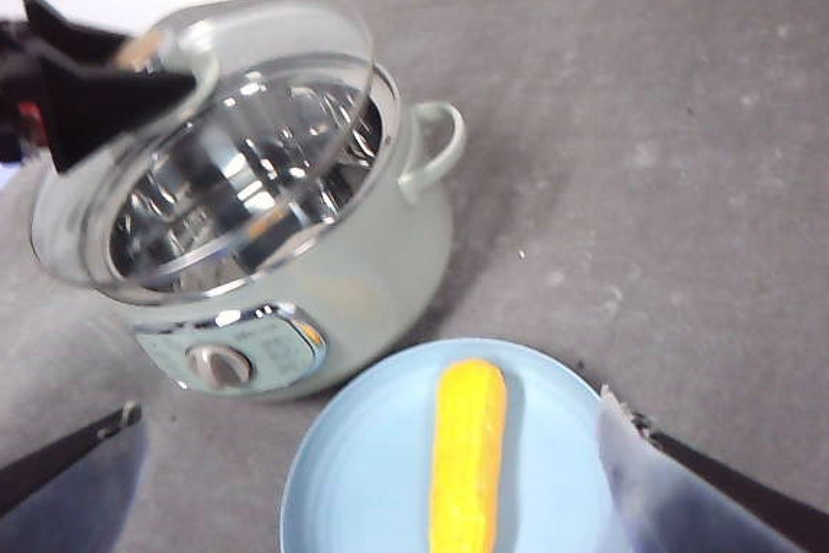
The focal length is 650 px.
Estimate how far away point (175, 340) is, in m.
0.39
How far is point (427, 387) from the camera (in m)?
0.42
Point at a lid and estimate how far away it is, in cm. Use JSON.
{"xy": [207, 152], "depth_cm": 50.7}
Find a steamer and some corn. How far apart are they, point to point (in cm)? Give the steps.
Steamer: at (336, 285), depth: about 38.1 cm
Corn: at (469, 471), depth: about 34.5 cm
Gap across the image: about 12.3 cm
Depth gap = 38.1 - 34.5 = 3.6 cm
Distance = sqrt(gap across the image^2 + depth gap^2) = sqrt(12.3^2 + 3.6^2) = 12.8 cm
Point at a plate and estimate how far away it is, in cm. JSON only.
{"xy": [336, 529], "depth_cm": 38.6}
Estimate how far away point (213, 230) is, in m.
0.52
